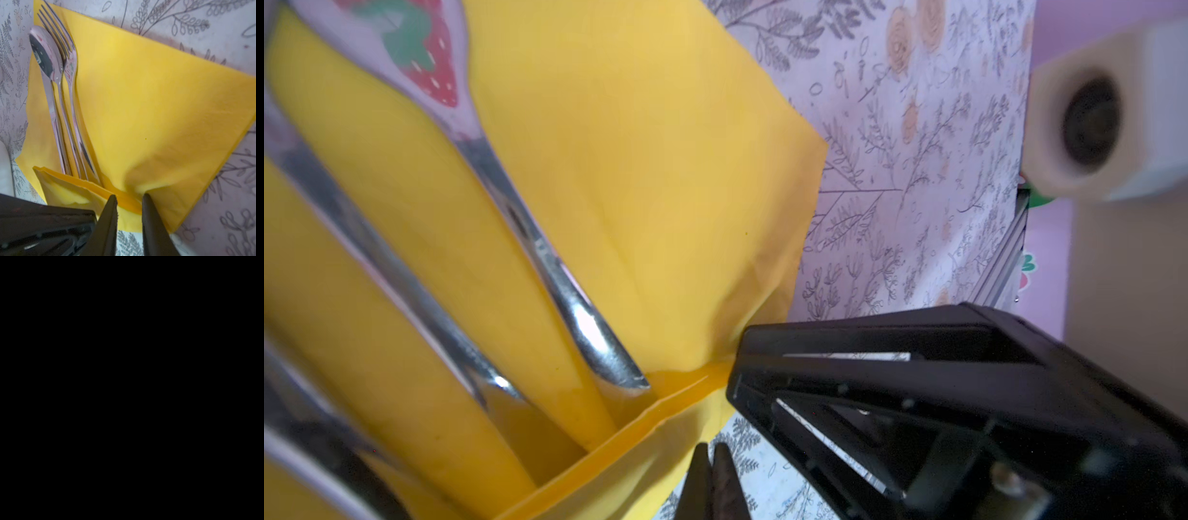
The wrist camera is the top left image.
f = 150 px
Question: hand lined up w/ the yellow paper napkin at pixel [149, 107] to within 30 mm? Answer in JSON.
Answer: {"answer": false}

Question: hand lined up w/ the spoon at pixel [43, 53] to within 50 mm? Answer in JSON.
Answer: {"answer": false}

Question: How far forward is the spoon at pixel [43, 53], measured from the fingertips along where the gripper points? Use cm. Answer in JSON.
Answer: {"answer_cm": 7.7}

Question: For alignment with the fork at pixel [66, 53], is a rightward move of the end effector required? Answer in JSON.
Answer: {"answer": false}

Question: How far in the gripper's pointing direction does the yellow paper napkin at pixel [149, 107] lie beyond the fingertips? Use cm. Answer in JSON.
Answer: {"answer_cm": 1.6}

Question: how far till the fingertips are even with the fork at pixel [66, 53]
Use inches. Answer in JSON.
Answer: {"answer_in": 3.0}

